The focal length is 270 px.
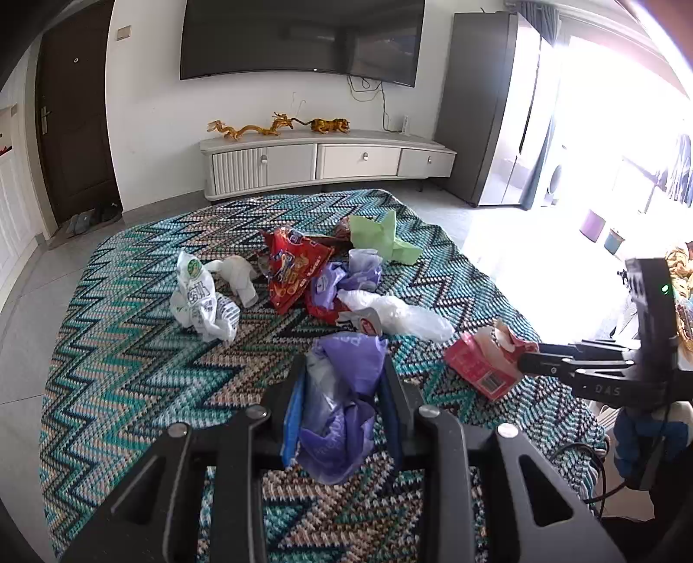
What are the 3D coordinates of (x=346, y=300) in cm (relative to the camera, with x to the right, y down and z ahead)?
(0.3, 0.8, 23.7)

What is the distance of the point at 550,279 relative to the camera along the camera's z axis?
1.28 metres

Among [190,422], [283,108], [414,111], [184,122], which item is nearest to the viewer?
[190,422]

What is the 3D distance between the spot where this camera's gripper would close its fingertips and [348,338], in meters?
0.03

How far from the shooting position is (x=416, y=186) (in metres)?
2.00

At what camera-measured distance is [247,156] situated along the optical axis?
118.3cm

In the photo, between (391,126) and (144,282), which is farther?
(391,126)

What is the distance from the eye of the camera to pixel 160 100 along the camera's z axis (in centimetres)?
90.5

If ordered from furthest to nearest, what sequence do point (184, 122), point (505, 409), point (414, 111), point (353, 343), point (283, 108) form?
point (414, 111) > point (283, 108) > point (184, 122) > point (505, 409) > point (353, 343)

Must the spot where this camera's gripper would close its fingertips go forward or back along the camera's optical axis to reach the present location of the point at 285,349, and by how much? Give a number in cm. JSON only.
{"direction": "forward", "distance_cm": 10.1}

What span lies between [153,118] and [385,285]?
1.59 m

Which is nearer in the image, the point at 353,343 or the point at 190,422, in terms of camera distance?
the point at 353,343

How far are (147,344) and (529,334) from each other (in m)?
0.42

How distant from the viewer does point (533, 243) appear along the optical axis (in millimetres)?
1603

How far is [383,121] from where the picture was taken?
1.67 m

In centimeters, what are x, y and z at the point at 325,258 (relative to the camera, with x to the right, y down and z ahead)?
(-1.8, -3.5, 27.7)

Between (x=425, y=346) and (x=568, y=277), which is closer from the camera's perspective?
(x=425, y=346)

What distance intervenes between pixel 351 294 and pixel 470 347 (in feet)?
0.39

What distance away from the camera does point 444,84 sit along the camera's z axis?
1.61 metres

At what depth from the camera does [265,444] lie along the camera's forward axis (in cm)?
6.2

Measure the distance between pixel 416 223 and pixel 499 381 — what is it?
298 mm

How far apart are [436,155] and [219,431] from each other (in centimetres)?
212.0

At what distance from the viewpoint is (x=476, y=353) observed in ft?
0.70

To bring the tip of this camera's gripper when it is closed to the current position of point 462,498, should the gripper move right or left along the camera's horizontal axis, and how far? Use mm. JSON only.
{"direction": "right", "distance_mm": 25}

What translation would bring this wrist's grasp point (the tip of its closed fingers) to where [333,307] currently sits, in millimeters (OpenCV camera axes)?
(-8, -20, 107)

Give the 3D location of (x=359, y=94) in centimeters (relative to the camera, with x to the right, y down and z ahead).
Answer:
(11.2, -134.4, 145.2)

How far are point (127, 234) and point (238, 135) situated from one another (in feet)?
3.79
